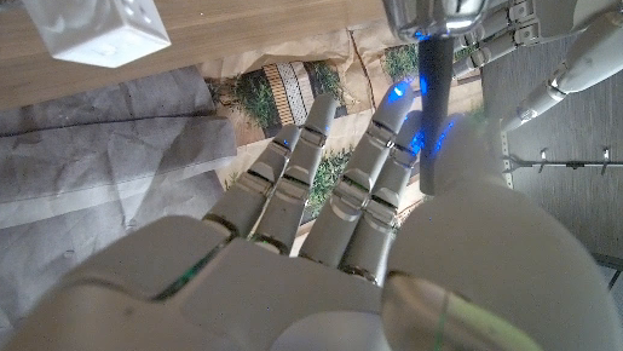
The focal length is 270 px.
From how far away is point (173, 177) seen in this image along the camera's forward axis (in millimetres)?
500

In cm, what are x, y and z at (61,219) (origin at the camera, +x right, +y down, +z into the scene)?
(-37.1, 6.3, 43.3)

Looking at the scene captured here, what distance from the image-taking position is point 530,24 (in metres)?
0.24

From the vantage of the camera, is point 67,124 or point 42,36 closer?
point 42,36

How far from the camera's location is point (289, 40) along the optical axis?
0.55 metres

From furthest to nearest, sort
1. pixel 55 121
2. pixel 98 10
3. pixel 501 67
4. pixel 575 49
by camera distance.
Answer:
1. pixel 501 67
2. pixel 55 121
3. pixel 575 49
4. pixel 98 10

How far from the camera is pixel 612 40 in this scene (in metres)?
0.19

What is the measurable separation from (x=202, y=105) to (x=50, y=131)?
0.21 metres

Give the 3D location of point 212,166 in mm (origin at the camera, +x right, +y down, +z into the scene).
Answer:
(-175, -14, 503)

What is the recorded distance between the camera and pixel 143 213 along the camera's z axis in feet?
1.62

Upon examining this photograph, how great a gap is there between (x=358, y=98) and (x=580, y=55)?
43.5 cm

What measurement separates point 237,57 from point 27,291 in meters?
0.46

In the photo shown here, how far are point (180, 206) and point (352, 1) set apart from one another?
0.44 meters

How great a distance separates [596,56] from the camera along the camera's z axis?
0.664 ft

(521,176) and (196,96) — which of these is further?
(521,176)

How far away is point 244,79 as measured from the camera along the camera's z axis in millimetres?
530

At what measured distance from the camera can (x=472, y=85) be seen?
0.81 metres

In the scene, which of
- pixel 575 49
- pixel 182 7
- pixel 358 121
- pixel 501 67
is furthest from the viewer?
pixel 501 67

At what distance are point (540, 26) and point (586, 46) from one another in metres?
0.04

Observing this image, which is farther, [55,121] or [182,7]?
[55,121]

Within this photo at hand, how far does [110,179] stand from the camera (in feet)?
1.53

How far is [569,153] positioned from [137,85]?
2.00 meters

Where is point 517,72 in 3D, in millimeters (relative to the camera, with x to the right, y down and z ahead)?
(1229, -568, 1553)
